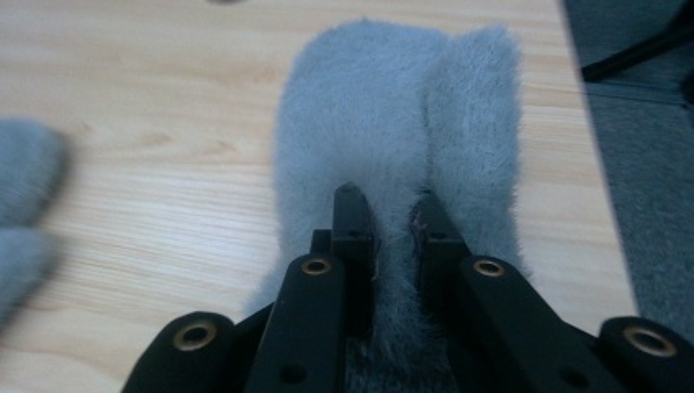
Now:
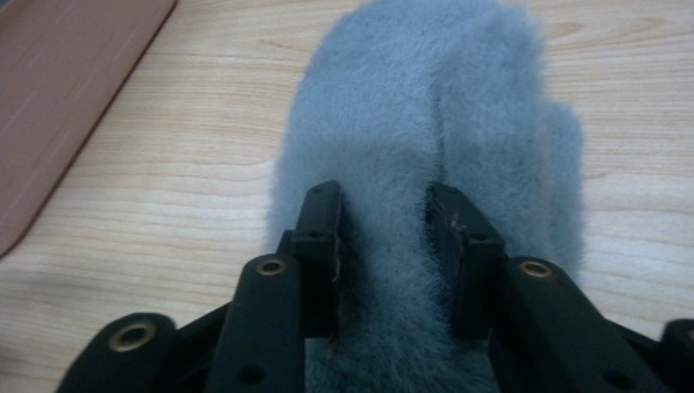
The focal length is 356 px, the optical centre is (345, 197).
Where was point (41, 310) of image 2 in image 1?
out of view
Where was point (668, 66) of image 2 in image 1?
[205, 195]
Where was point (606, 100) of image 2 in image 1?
[133, 223]
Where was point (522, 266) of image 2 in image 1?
on the gripper
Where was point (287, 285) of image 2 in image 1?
on the gripper
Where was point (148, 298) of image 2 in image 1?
out of view
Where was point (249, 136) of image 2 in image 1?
out of view
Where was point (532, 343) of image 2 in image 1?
on the gripper
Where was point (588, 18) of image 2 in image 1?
[184, 132]
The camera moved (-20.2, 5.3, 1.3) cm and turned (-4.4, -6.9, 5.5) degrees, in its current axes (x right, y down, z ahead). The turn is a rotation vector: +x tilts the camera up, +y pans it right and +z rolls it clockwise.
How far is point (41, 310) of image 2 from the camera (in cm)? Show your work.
Match in image 1: out of view, so can't triangulate
Depth ~ 16.9 cm
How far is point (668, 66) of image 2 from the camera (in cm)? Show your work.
Match in image 1: (205, 195)
Lens distortion: small
With the camera's turn undone = (205, 195) rotated by (4.4, 6.9, -5.5) degrees = (251, 179)
Parallax in x = 251 - 668 = -417 px
Pixels from centre = 251 - 345 = -94 px
Depth = (focal length * move right - pixels from centre * move ahead) / parallax = (356 * (-20.2) - (-94) * 1.3) / (-417) = (-7191.2 - (-122.2)) / (-417) = -7069 / (-417) = 17.0 cm
